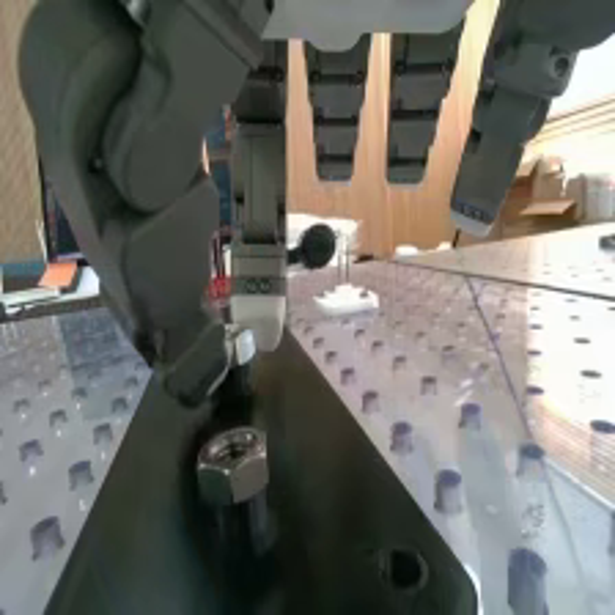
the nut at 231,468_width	1.3 centimeters
